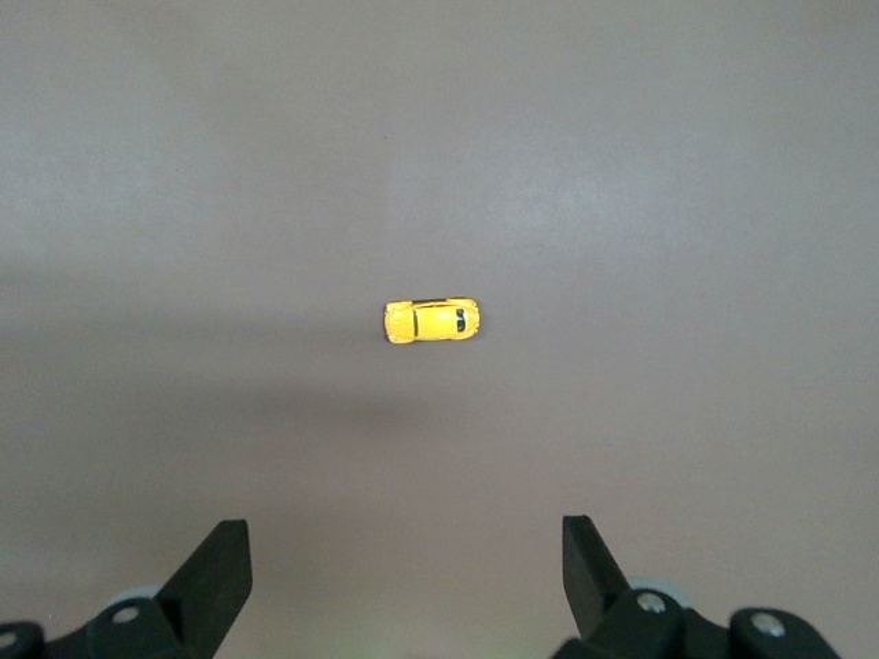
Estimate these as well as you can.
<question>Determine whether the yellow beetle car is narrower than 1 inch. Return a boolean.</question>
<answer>False</answer>
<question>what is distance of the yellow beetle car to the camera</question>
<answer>Around 22.7 inches</answer>
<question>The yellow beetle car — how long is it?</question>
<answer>Around 4.0 inches</answer>
